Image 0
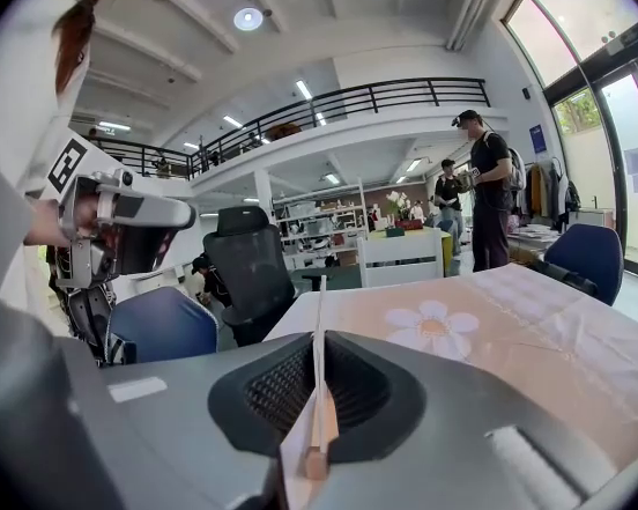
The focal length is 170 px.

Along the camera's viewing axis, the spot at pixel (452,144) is 3.36 meters out.
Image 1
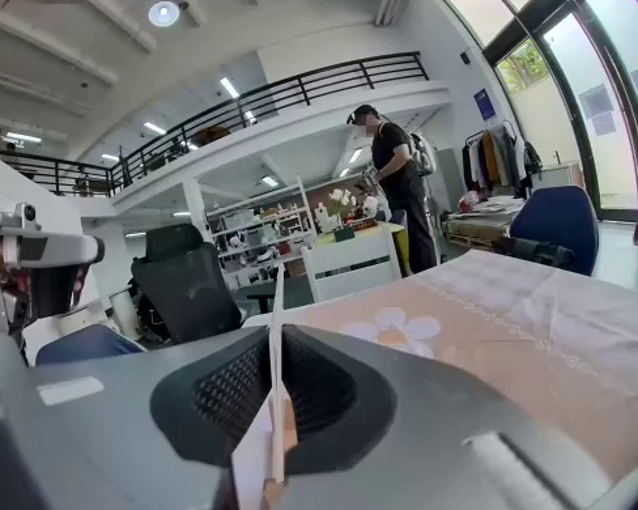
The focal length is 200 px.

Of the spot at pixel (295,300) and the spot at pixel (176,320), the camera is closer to the spot at pixel (176,320).
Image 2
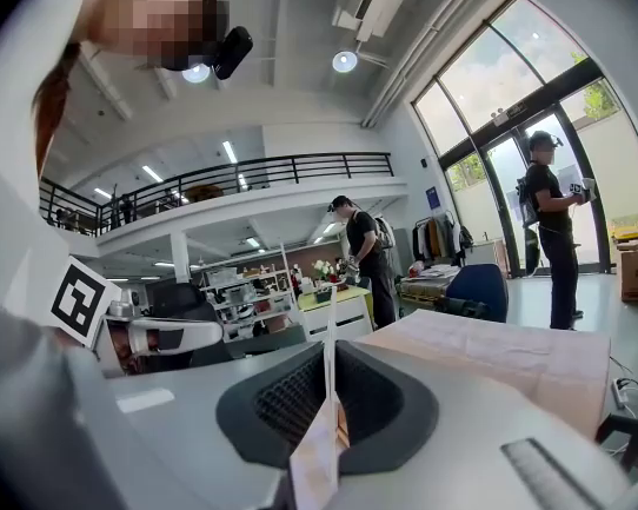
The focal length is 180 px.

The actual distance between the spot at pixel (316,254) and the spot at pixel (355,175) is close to 3.81 meters.
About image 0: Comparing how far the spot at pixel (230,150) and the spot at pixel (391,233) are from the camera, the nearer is the spot at pixel (391,233).
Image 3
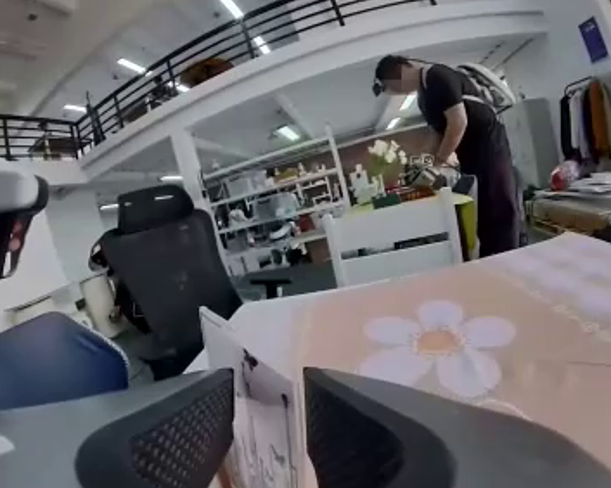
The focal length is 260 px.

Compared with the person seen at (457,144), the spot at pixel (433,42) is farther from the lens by 1.14 meters.
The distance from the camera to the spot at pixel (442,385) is 0.21 meters.
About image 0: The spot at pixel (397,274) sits 0.72 meters from the camera.
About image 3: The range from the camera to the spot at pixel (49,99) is 3.67 meters.
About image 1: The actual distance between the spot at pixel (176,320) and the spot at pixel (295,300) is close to 2.01 meters.
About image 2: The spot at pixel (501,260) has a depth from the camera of 2.15 meters.
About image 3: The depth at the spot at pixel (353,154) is 6.43 meters.
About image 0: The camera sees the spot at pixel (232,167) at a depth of 3.57 meters.
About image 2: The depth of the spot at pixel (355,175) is 4.08 meters.
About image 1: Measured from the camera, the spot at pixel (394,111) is 2.87 meters away.
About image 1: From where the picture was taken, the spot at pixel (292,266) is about 3.91 meters away.
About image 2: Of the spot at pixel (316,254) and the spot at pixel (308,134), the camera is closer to the spot at pixel (308,134).
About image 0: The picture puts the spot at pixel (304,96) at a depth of 3.98 meters.
